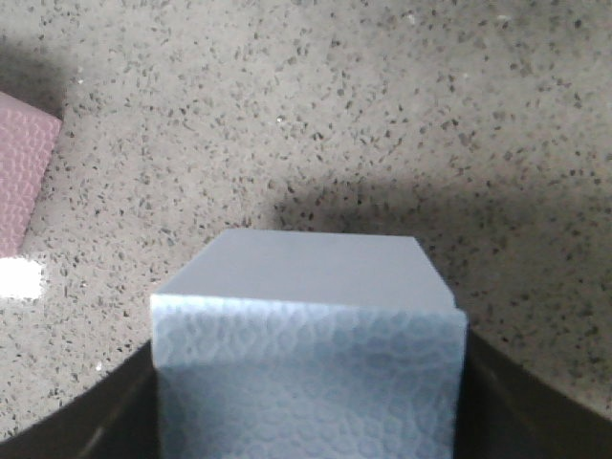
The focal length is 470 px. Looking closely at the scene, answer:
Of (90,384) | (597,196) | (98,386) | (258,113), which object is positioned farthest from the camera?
(90,384)

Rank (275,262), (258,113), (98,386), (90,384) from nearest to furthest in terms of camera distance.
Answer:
(98,386) → (275,262) → (258,113) → (90,384)

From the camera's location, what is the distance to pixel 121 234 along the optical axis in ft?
0.60

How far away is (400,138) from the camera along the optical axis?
0.16m

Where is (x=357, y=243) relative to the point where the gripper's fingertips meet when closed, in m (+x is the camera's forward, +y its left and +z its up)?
(0.021, -0.013, 0.025)

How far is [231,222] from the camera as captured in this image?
0.567 feet

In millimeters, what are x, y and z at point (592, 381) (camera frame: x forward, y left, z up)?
(149, -91, -51)

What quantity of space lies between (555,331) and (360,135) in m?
0.09

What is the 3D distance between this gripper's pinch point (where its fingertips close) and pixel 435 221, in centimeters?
6.6

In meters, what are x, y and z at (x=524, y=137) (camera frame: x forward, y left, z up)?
(0.150, -0.070, 0.026)

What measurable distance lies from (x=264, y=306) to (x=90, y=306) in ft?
0.41

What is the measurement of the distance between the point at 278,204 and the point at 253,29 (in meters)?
0.06

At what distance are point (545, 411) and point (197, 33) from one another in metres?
0.16

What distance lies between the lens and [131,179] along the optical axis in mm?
181

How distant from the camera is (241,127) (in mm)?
171

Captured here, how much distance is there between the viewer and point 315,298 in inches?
3.59

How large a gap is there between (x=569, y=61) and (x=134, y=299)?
0.17 metres

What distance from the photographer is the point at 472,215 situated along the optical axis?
15.5 cm

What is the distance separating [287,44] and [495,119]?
0.07m

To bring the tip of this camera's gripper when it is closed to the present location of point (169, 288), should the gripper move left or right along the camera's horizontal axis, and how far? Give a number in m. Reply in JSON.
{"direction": "left", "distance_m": 0.030}

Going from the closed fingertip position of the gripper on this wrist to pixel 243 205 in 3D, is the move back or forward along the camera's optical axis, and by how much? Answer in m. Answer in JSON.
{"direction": "forward", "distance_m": 0.055}

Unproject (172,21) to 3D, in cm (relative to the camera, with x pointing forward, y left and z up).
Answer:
(17.5, 4.8, 7.2)

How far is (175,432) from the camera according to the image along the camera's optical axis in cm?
9.1

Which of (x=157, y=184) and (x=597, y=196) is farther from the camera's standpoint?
(x=157, y=184)

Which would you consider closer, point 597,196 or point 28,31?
point 597,196

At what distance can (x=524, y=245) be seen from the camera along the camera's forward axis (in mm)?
152

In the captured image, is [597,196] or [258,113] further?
[258,113]
